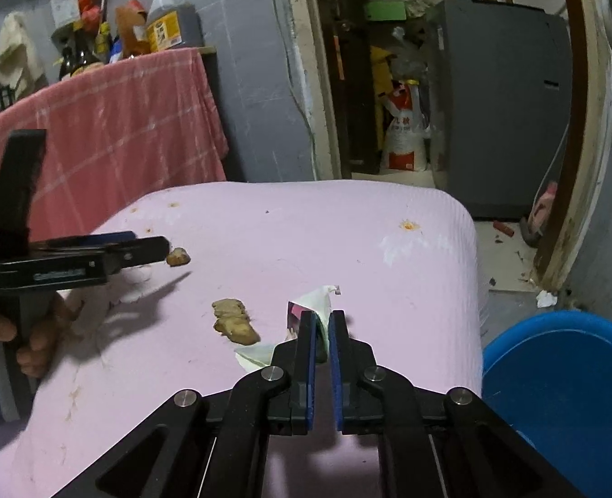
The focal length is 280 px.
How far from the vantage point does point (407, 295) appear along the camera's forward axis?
150mm

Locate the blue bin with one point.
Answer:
[578, 403]

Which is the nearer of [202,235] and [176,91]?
[202,235]

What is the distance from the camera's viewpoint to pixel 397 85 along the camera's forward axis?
48.51 inches

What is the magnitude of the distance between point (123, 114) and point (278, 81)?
0.36 meters

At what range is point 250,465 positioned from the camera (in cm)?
4.3

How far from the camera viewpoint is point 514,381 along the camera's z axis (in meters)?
0.23

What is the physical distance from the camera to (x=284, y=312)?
0.16 meters

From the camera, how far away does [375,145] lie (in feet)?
4.60

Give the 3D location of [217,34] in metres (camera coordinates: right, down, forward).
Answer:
(-0.222, -0.523, 0.510)

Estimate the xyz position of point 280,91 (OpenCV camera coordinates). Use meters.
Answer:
(-0.062, -0.369, 0.578)

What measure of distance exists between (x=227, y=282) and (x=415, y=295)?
0.415 feet

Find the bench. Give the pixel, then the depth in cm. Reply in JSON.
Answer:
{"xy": [364, 235], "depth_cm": 20.2}

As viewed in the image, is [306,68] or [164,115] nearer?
[164,115]

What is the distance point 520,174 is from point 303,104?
32.56 inches

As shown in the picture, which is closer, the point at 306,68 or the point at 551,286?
the point at 306,68

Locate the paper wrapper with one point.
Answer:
(315,307)

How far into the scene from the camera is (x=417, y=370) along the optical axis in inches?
4.41

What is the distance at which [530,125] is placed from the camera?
661 millimetres

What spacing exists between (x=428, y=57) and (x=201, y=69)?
1.05 m
